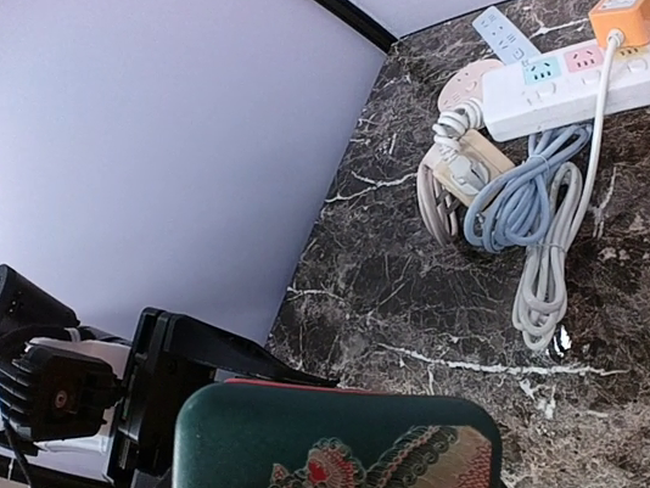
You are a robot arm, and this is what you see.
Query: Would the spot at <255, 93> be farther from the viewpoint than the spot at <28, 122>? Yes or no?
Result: Yes.
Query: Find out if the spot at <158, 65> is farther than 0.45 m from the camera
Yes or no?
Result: Yes.
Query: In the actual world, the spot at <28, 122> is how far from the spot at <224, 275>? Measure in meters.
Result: 0.406 m.
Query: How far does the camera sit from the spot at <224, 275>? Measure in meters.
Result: 0.678 m.
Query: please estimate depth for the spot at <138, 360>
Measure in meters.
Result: 0.197 m.
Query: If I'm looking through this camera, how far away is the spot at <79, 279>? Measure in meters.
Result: 0.561 m.
